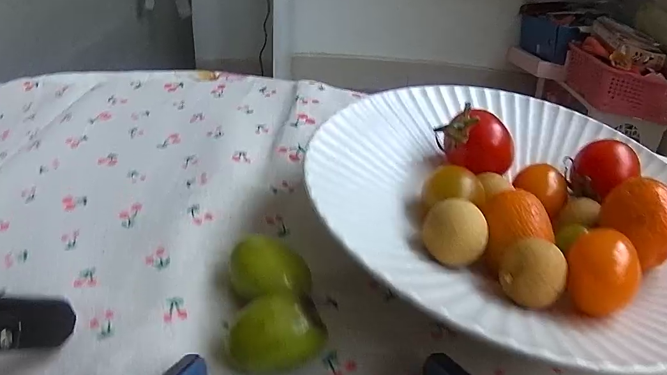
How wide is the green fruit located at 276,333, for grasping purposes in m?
0.033 meters

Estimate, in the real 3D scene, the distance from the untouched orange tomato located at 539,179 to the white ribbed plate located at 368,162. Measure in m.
0.085 meters

